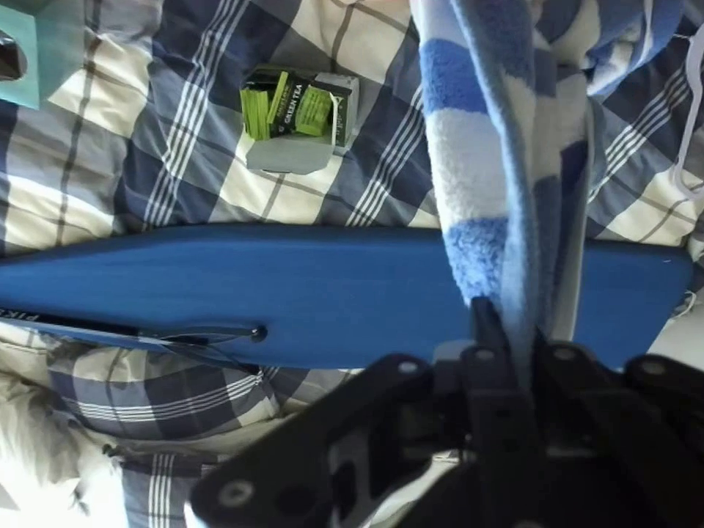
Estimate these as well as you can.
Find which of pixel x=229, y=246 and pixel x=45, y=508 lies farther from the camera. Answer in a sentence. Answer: Pixel x=45, y=508 is the more distant one.
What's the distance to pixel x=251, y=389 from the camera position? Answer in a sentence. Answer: I'd say 116.9 cm.
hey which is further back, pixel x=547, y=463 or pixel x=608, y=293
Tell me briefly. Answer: Farther: pixel x=608, y=293
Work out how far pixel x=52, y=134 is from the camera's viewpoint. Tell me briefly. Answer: Around 83.2 cm.
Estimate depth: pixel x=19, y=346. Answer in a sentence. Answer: I'd estimate 112.8 cm.
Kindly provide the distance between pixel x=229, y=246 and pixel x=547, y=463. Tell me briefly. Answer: Roughly 89.5 cm in a straight line.
